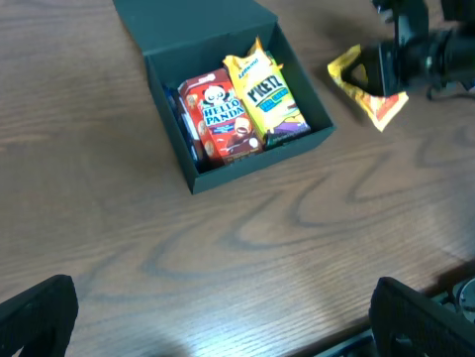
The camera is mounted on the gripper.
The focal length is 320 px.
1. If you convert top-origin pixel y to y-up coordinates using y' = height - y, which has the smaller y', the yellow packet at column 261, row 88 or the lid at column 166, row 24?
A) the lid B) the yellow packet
B
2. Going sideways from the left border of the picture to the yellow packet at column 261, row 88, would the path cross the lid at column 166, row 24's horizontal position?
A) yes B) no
A
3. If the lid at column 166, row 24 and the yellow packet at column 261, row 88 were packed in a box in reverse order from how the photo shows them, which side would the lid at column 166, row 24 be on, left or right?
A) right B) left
A
